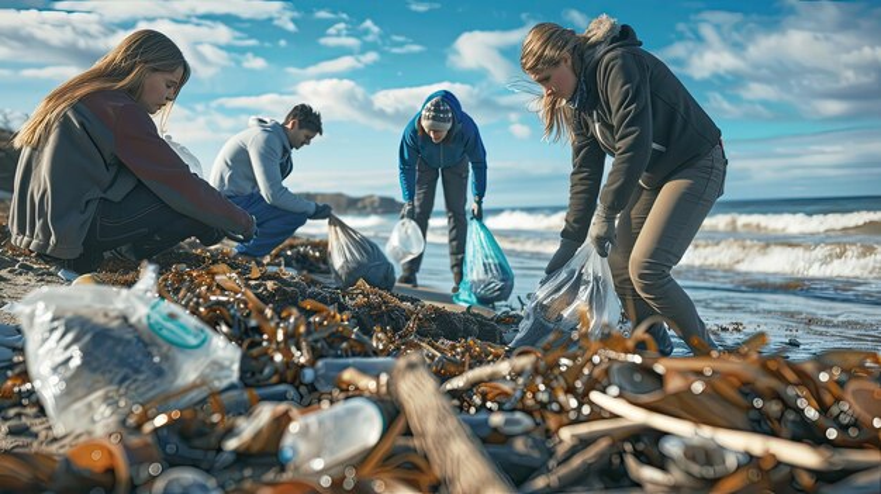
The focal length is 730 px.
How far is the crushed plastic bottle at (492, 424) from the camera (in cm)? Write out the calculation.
Opposite edges: (465, 424), (534, 420)
Real size: about 16.8 cm
Apparent size = sqrt((534 - 465)^2 + (424 - 420)^2) = 69 px
Depth = focal length * real size / apparent size = 730 * 16.8 / 69 = 177.7 cm
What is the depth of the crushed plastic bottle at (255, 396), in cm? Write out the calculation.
Opposite edges: (205, 408), (296, 389)
Real size: about 24.5 cm
Apparent size = sqrt((296 - 205)^2 + (408 - 389)^2) = 93 px
Depth = focal length * real size / apparent size = 730 * 24.5 / 93 = 192.3 cm
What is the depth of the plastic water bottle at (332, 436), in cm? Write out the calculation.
Opposite edges: (277, 457), (385, 418)
Real size: about 24.9 cm
Apparent size = sqrt((385 - 277)^2 + (457 - 418)^2) = 115 px
Depth = focal length * real size / apparent size = 730 * 24.9 / 115 = 158.1 cm
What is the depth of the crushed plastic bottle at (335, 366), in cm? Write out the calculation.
Opposite edges: (303, 384), (388, 357)
Real size: about 25.4 cm
Apparent size = sqrt((388 - 303)^2 + (384 - 357)^2) = 89 px
Depth = focal length * real size / apparent size = 730 * 25.4 / 89 = 208.3 cm
